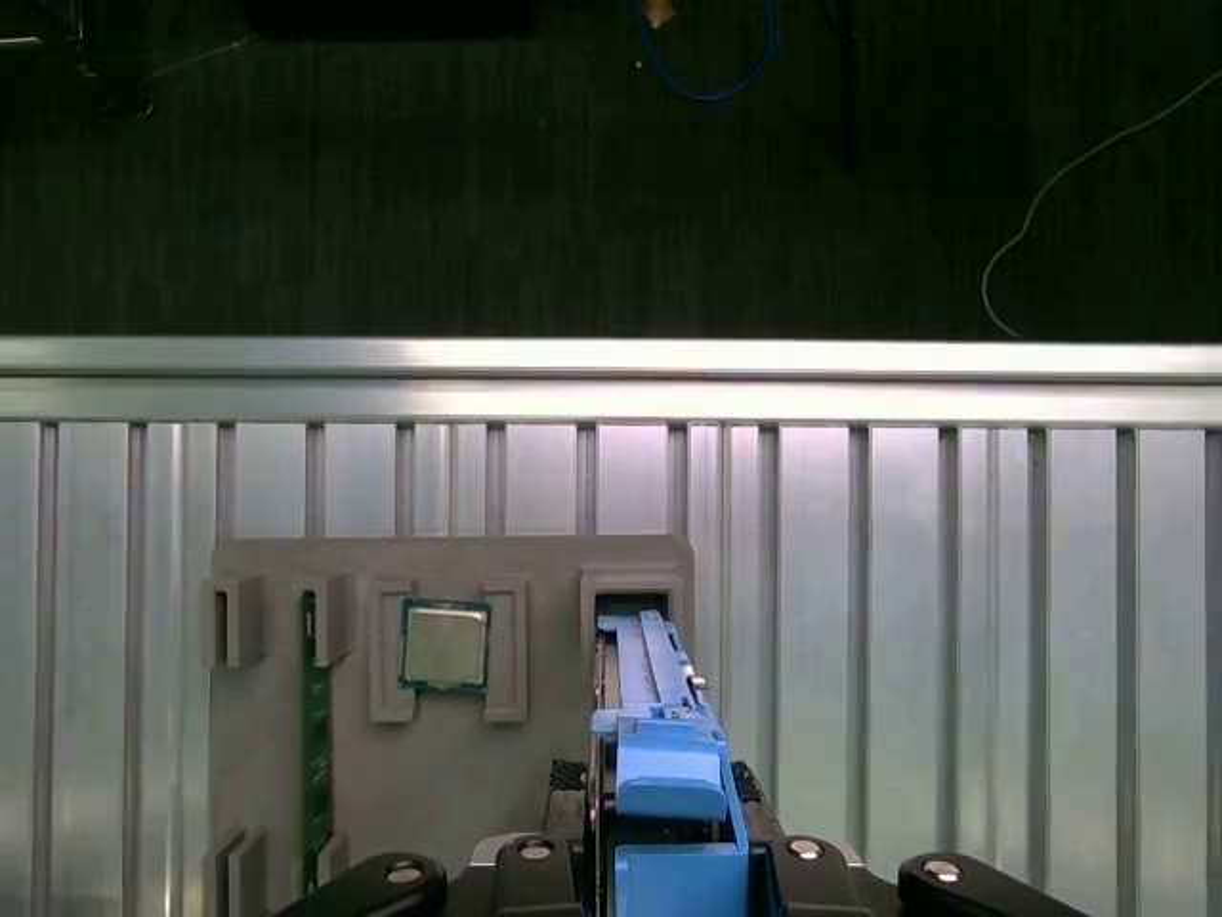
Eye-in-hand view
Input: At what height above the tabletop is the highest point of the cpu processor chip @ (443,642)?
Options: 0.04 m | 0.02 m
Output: 0.02 m
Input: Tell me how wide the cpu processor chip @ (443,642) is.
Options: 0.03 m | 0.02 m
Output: 0.03 m
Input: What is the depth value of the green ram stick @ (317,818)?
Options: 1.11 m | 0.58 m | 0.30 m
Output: 0.30 m
